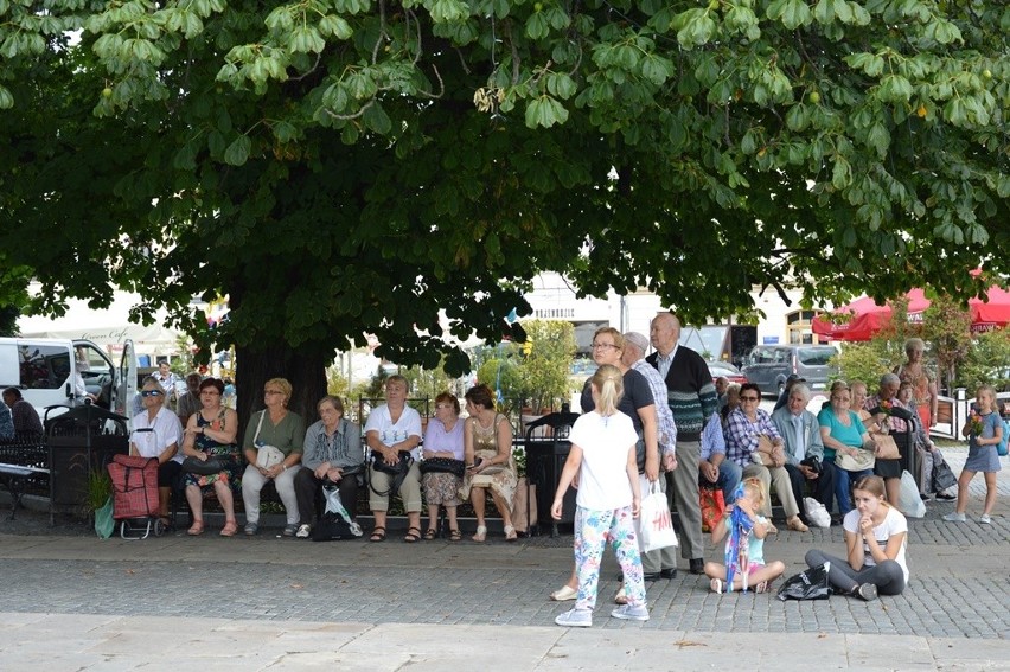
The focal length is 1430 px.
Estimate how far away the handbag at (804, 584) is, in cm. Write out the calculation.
Edges: (777, 594), (831, 588)
Physical span ≈ 35.4 cm
Span in pixels = √((831 − 777)² + (594 − 588)²) = 54 px
Distance from the camera = focal length × physical span / span in pixels = 1430 × 35.4 / 54 = 937.4 cm
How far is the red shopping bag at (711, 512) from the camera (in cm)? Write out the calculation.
Edges: (710, 487), (710, 532)
Physical span ≈ 36.9 cm
Span in pixels = 532 − 487 = 45 px
Distance from the camera = focal length × physical span / span in pixels = 1430 × 36.9 / 45 = 1172.6 cm
